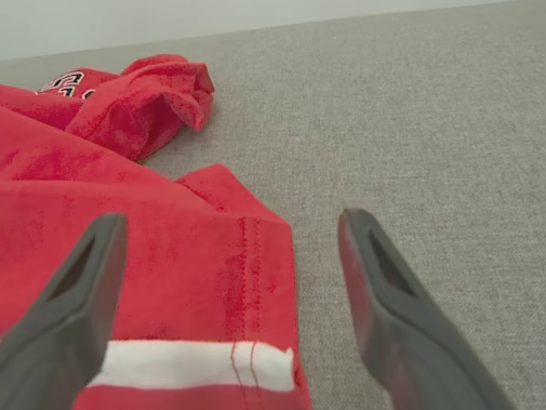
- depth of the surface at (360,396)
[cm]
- 17 centimeters
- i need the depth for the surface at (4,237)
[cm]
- 20 centimeters
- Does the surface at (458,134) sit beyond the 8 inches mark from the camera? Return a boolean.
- true
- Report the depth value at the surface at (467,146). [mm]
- 255 millimeters
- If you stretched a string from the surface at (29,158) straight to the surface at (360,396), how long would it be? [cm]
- 16 centimeters
